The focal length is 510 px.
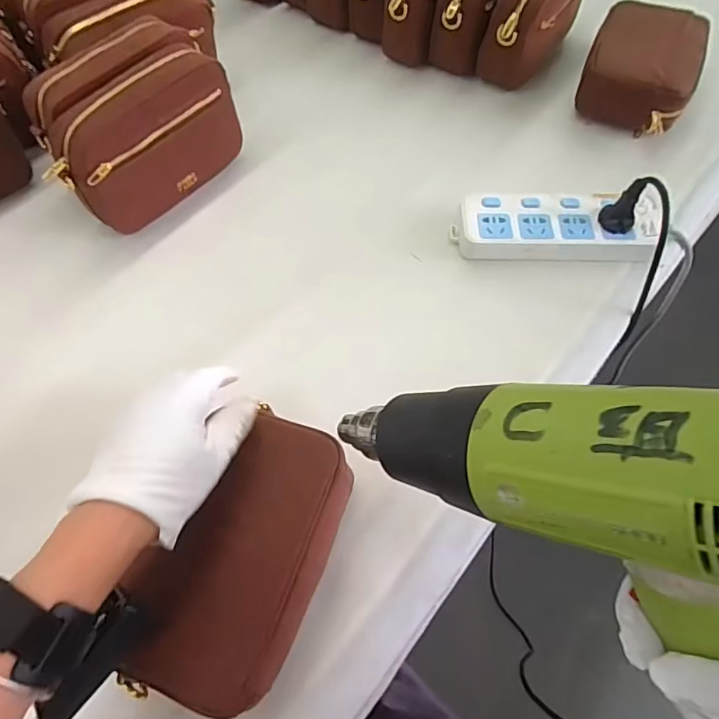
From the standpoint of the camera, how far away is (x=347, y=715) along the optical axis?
0.353 m

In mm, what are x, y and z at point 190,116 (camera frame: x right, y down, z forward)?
(-176, -252, 528)

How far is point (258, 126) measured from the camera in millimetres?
632

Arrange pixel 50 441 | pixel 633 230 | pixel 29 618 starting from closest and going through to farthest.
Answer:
1. pixel 29 618
2. pixel 50 441
3. pixel 633 230

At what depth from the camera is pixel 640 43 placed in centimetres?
59.8

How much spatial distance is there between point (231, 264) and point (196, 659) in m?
0.376

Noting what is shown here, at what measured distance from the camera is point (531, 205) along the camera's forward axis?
0.537 m

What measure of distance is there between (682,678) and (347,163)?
1.861 feet

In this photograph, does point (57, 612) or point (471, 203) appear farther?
point (471, 203)

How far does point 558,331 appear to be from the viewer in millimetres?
494

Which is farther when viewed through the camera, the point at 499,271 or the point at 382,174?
the point at 382,174

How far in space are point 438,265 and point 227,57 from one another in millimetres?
421

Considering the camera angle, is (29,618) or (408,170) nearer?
(29,618)

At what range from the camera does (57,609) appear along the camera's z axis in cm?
24.7

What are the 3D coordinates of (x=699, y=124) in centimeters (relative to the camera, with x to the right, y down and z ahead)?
(41.0, -28.4, 62.7)

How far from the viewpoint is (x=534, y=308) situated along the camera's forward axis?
0.504 meters

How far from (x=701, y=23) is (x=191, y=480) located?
2.515 feet

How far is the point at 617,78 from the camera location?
1.919ft

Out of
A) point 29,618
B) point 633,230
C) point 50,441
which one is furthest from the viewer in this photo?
point 633,230

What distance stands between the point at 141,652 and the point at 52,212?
0.477 meters

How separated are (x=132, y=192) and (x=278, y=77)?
0.287m

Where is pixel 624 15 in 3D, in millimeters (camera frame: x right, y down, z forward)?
(326, -423, 640)

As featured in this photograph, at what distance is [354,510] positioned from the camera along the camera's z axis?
409mm
